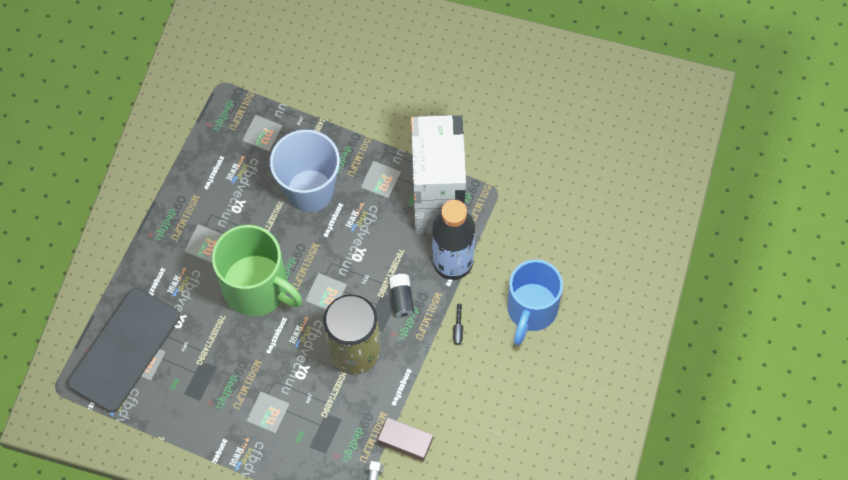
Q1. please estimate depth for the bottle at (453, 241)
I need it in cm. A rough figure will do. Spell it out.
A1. Two hundred five centimetres.

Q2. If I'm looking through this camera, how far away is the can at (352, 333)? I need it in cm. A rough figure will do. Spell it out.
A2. Two hundred one centimetres.

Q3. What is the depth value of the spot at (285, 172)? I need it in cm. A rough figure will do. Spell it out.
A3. Two hundred nineteen centimetres.

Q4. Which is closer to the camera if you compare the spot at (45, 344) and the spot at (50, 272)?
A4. The spot at (45, 344).

